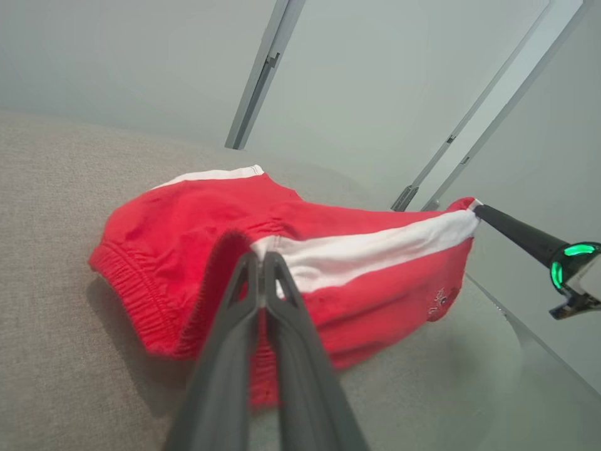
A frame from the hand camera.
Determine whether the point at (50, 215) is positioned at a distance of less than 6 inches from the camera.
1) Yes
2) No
2
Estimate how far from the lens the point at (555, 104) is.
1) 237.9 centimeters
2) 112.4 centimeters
2
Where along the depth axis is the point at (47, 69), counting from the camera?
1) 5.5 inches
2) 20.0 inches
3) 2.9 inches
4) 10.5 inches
2
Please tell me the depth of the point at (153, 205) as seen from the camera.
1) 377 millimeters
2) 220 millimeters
2
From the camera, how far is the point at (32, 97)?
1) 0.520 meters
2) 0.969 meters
1
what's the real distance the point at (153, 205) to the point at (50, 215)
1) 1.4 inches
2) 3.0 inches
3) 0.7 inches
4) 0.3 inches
2
